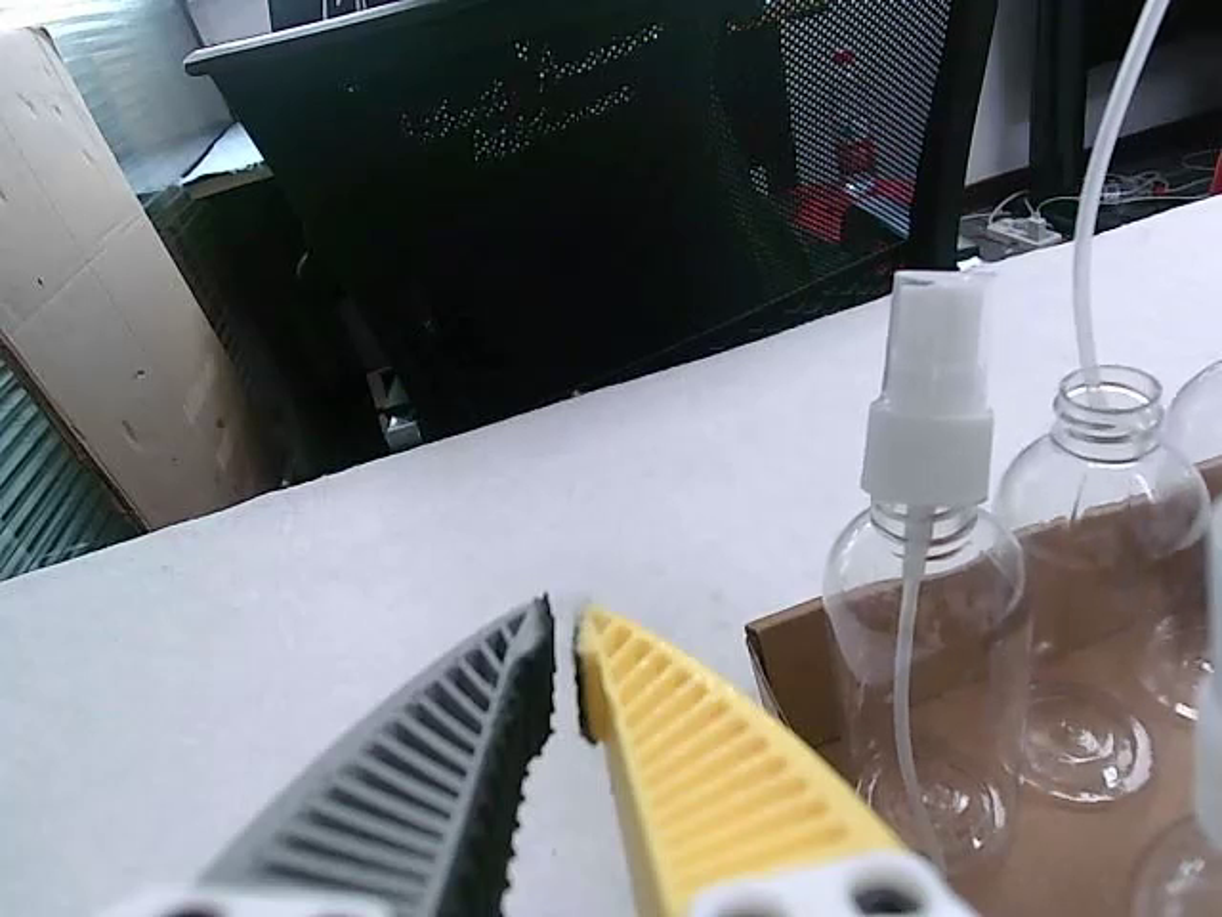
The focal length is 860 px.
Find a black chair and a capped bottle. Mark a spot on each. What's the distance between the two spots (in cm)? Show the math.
Black chair: pixel (575, 213), depth ≈ 60.6 cm
Capped bottle: pixel (927, 575), depth ≈ 17.6 cm
Offset across the image ≈ 21.7 cm
Depth offset = 60.6 − 17.6 = 43.0 cm
Straight-line distance = √(offset across the image² + depth offset²) = √(21.7² + 43.0²) = 48.2 cm
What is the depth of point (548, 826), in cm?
26.2
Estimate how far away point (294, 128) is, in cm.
52.7
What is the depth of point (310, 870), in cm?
8.3
